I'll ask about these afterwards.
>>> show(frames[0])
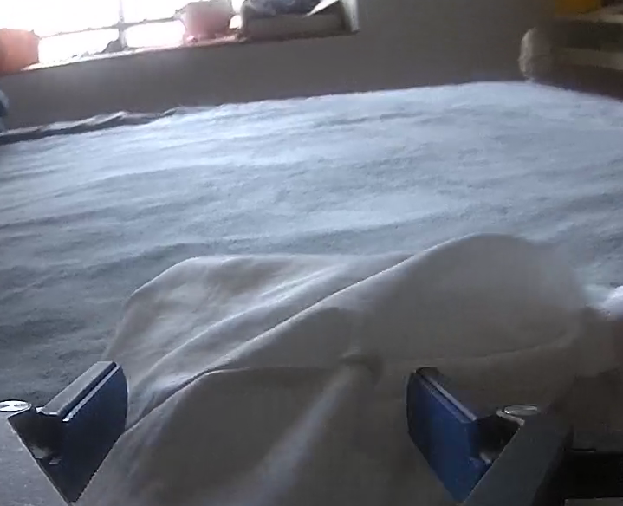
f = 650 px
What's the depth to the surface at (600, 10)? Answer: 185.1 cm
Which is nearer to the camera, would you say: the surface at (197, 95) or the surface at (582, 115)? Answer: the surface at (582, 115)
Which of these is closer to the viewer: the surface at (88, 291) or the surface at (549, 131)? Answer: the surface at (88, 291)
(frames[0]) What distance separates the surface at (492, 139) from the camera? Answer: 78.5 cm
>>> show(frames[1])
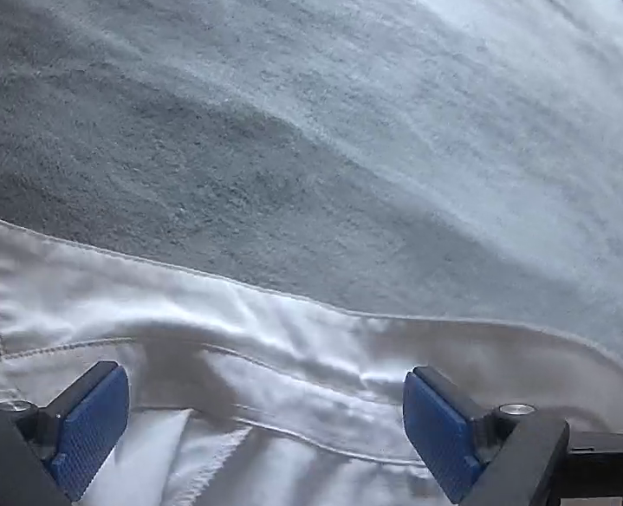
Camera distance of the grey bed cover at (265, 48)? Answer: 39.5 cm
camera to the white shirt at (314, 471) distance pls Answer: 24.2 cm
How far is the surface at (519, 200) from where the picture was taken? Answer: 44.3 cm
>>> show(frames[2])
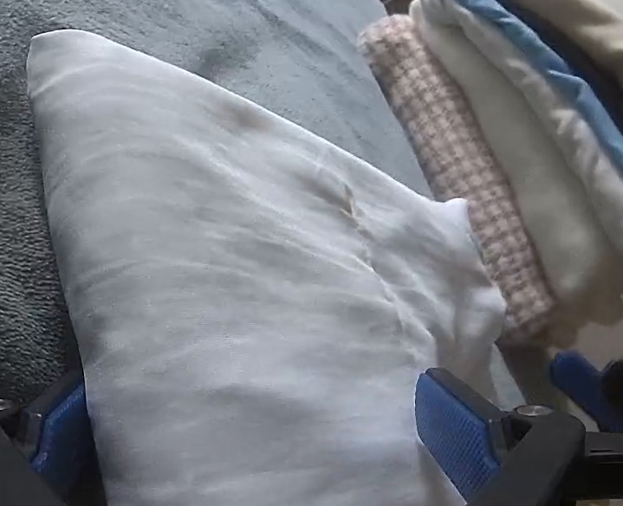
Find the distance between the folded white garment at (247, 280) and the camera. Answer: 13.6 cm
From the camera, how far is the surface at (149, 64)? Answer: 15.6 cm
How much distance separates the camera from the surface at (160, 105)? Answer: 15.0 cm
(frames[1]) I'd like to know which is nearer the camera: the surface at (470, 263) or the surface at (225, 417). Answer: the surface at (225, 417)
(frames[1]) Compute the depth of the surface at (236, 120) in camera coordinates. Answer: 34.5 cm
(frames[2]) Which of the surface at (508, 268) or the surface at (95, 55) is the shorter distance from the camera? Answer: the surface at (95, 55)
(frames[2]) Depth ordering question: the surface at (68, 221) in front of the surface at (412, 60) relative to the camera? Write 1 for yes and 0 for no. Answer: 1
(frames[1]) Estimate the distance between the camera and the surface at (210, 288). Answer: 27.7 cm
